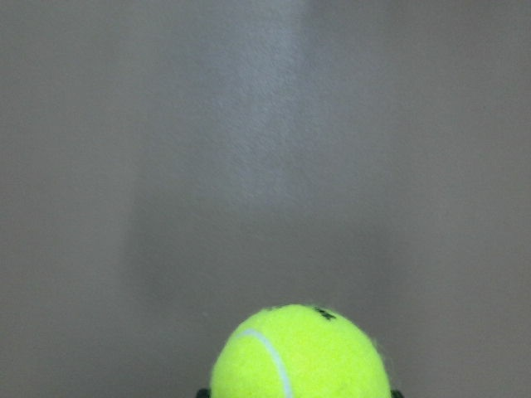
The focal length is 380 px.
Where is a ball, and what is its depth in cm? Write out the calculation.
Position in the image: (294, 350)
Endpoints: (221, 351), (377, 351)
Apparent size = 377 - 221 = 156 px
Actual size ≈ 5.9 cm
Distance = focal length * actual size / apparent size = 380 * 5.9 / 156 = 14.4 cm
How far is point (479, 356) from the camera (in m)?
0.238
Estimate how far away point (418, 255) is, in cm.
25.0
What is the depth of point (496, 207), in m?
0.261
